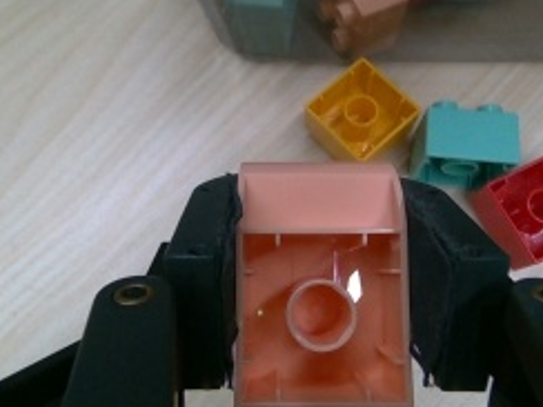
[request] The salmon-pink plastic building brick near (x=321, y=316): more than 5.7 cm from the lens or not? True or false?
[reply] True.
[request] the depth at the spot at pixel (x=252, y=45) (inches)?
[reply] 7.9
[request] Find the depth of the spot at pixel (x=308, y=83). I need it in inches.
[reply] 8.3
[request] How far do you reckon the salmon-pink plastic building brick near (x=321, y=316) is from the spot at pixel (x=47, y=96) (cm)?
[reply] 18.6
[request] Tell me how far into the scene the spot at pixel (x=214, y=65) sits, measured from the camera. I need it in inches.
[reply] 8.6
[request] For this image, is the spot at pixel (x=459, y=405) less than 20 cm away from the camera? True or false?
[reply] True.
